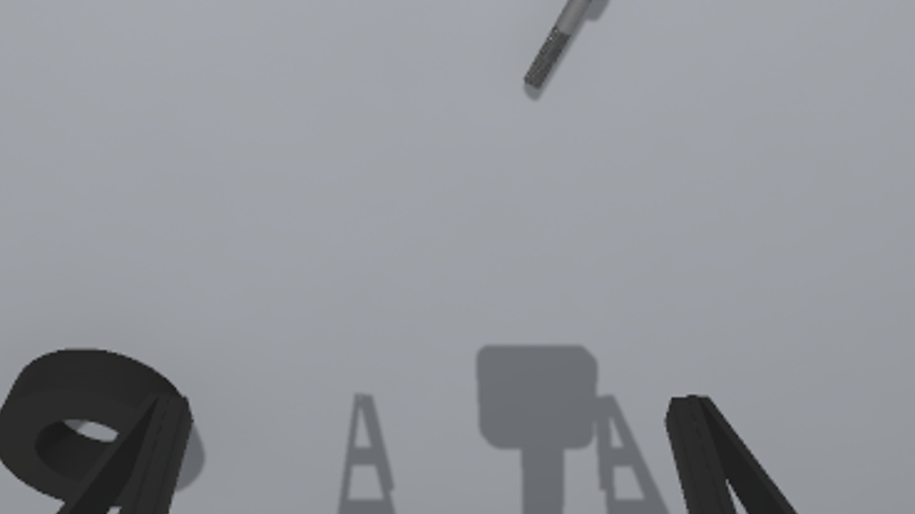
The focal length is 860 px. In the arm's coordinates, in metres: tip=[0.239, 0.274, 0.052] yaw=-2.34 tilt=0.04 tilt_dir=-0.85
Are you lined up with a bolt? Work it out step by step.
Bolt: at (568, 18)
Going straight down, the gripper lands at: (430, 73)
Gap right in the picture ≈ 0.032 m
Gap up in the picture ≈ 0.017 m
Picture right, in the arm's axes = (cos(yaw), sin(yaw)) = (cos(-2.34), sin(-2.34)) = (-0.696, -0.718)
Picture up, in the arm's axes = (-sin(yaw), cos(yaw)) = (0.718, -0.696)
Move = gap right · picture right + gap up · picture up = 0.032 · (-0.696, -0.718) + 0.017 · (0.718, -0.696) = (-0.010, -0.035) m
Goal = tip + move = (0.239, 0.274) + (-0.010, -0.035) = (0.229, 0.239) m
Distance to move = √((-0.010)² + (-0.035)²) = 0.036 m
Lined up (within 0.02 m)? 0.036 ≥ 0.02, so no
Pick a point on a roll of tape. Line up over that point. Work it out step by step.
Roll of tape: at (68, 396)
Going straight down, the gripper lands at: (430, 73)
Gap right in the picture ≈ -0.111 m
Gap up in the picture ≈ -0.099 m
Picture right, in the arm's axes = (cos(yaw), sin(yaw)) = (cos(-2.34), sin(-2.34)) = (-0.696, -0.718)
Picture up, in the arm's axes = (-sin(yaw), cos(yaw)) = (0.718, -0.696)
Move = gap right · picture right + gap up · picture up = -0.111 · (-0.696, -0.718) + (-0.099) · (0.718, -0.696) = (0.006, 0.149) m
Goal = tip + move = (0.239, 0.274) + (0.006, 0.149) = (0.245, 0.423) m
Distance to move = √(0.006² + 0.149²) = 0.149 m
Lined up before the move (within 0.02 m)? 0.149 ≥ 0.02, so no
